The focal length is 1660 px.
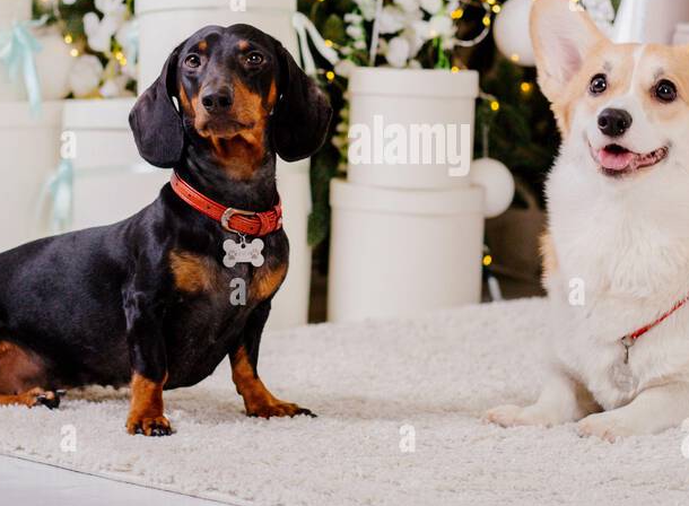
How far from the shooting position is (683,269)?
2.18m

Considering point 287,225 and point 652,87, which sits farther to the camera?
point 287,225

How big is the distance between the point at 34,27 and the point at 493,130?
1124 mm

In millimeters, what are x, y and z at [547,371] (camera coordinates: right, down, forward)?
(280, 163, 2290)

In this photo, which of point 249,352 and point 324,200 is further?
point 324,200

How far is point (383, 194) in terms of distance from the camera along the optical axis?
3.53 m

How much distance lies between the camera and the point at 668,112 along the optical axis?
2.17 metres

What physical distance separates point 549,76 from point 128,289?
0.65 meters

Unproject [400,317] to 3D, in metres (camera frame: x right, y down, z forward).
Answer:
(0.11, 0.13, 3.34)

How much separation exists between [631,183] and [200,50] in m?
0.60

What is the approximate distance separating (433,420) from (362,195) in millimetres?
1309

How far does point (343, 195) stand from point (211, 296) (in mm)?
1424

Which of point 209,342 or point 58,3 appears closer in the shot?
point 209,342

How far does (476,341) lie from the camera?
10.1ft

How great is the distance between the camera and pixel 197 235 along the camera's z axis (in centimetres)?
220

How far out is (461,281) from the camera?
3635 millimetres

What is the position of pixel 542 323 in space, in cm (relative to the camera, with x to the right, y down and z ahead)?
(39, 14, 328)

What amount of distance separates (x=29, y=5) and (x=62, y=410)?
154 cm

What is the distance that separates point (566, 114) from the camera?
7.50 ft

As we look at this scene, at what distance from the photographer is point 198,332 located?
2.22m

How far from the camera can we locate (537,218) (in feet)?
15.1
